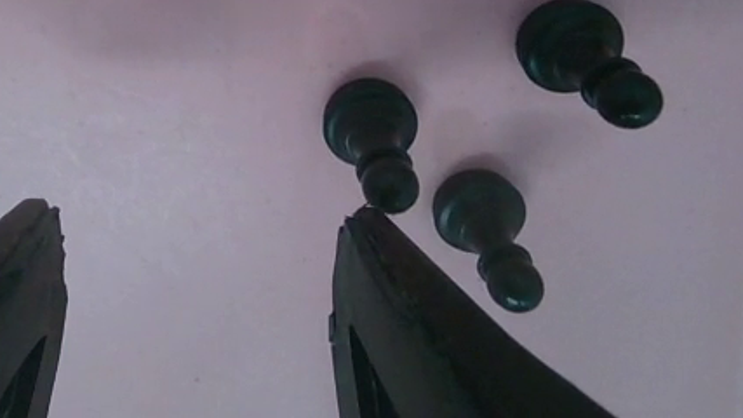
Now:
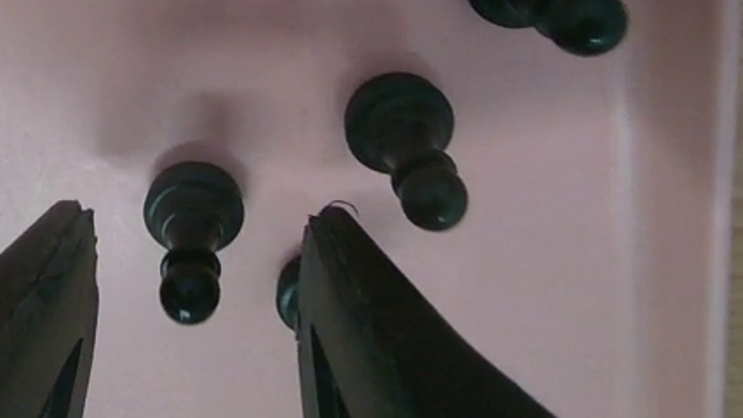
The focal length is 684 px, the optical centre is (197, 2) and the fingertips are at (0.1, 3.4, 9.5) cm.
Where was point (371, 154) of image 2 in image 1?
[543, 69]
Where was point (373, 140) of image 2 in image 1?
[551, 54]
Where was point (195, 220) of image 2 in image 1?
[379, 127]
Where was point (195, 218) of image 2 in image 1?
[378, 126]
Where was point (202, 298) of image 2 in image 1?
[404, 188]
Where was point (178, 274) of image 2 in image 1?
[380, 168]
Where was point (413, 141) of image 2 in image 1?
[593, 52]
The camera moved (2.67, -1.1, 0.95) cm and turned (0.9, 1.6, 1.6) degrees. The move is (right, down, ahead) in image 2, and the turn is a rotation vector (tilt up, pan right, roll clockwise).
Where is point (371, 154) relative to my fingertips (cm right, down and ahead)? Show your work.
Match in image 1: (543, 69)
Lens distortion: small
Corrected for the turn = (543, 69) rotated by (-0.9, -1.6, -1.6) degrees = (522, 70)
Shift in x = 522 - 371 = 151 px
Pixels from centre = 522 - 197 = 325 px
Depth = (focal length * move right - pixels from centre * move ahead) / shift = (684 * 2.67 - 325 * 0.95) / 151 = (1826.28 - 308.75) / 151 = 1517.53 / 151 = 10.0 cm
Right of the camera = (x - centre x) * depth / focal length = (371 - 197) * 10.0 / 684 = 2.5 cm
Down from the camera = (y - centre y) * depth / focal length = (154 - 2) * 10.0 / 684 = 2.2 cm
Offset = (right, down, depth) - fingertips = (2.5, 2.2, 10.0) - (0.1, 3.4, 9.5) = (2.4, -1.2, 0.5) cm
If I closed now, would that point be between the fingertips? maybe
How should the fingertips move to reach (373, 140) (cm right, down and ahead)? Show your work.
Match in image 1: (551, 54)
Lens distortion: small
Corrected for the turn = (551, 54) rotated by (-0.9, -1.6, -1.6) degrees = (529, 54)
Shift in x = 529 - 373 = 156 px
Pixels from centre = 529 - 197 = 332 px
Depth = (focal length * move right - pixels from centre * move ahead) / shift = (684 * 2.67 - 332 * 0.95) / 156 = (1826.28 - 315.4) / 156 = 1510.88 / 156 = 9.7 cm
Right of the camera = (x - centre x) * depth / focal length = (373 - 197) * 9.7 / 684 = 2.5 cm
Down from the camera = (y - centre y) * depth / focal length = (140 - 2) * 9.7 / 684 = 2.0 cm
Offset = (right, down, depth) - fingertips = (2.5, 2.0, 9.7) - (0.1, 3.4, 9.5) = (2.4, -1.4, 0.2) cm
If I closed now, would that point be between the fingertips? maybe
